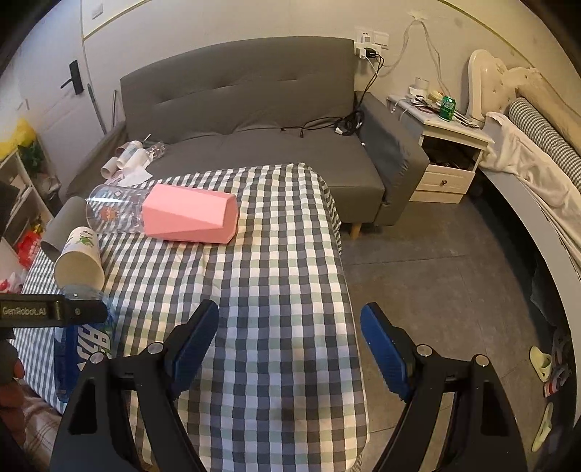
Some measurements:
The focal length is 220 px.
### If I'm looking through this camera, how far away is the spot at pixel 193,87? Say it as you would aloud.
Seventy-seven centimetres.

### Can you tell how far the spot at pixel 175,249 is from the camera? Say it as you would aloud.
Twenty-four centimetres.

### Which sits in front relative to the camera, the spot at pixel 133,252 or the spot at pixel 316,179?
The spot at pixel 133,252.

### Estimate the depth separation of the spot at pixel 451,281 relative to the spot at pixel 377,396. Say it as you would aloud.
Twenty-two centimetres.

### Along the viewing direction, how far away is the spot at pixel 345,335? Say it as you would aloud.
Seventeen centimetres.

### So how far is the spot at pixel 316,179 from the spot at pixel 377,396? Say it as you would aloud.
Sixty-three centimetres.

